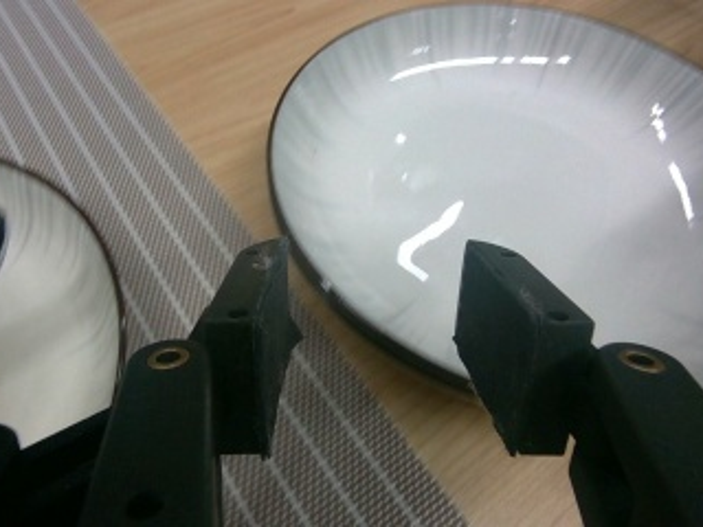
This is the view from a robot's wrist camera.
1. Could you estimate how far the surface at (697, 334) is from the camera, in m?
~0.15 metres.
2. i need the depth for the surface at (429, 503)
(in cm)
~14 centimetres.
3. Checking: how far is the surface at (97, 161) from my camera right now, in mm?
~204 millimetres.
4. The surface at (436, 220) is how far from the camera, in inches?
~7 inches.
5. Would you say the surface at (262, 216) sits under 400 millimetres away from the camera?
Yes.
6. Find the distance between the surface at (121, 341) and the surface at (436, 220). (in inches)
~5 inches.
